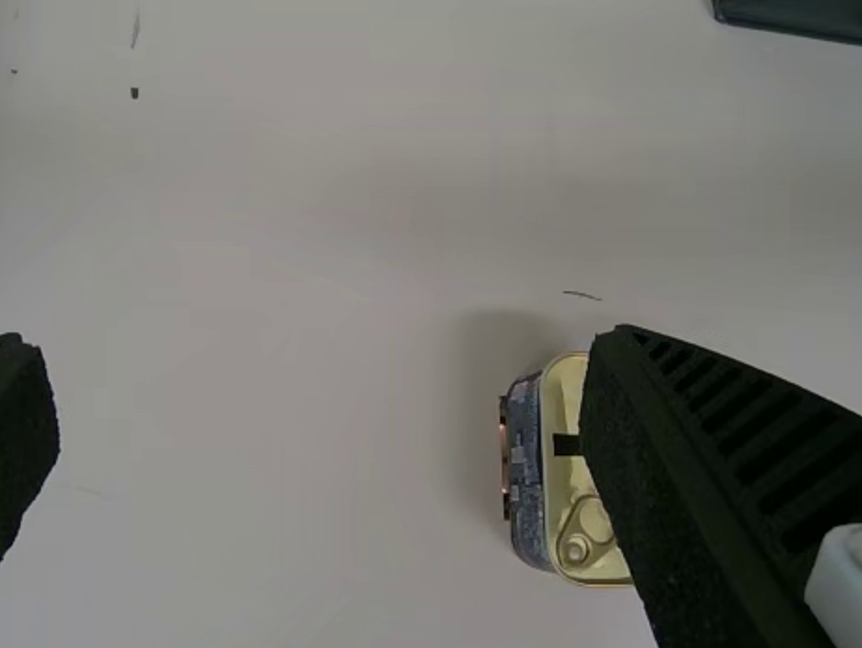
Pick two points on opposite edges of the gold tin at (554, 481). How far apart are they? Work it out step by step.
Physical size: about 9.0 cm
Opposite edges: (533, 373), (575, 584)
Size in the image = sqrt((575 - 533)^2 + (584 - 373)^2) = 215 px
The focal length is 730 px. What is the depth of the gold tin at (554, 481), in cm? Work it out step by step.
Depth = focal length * physical size / size in the image = 730 * 9.0 / 215 = 30.6 cm
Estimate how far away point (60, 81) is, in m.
0.361
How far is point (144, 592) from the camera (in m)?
0.310
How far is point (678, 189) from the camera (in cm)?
42.8
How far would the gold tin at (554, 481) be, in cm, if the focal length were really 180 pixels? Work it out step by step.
Depth = focal length * physical size / size in the image = 180 * 9.0 / 215 = 7.5 cm
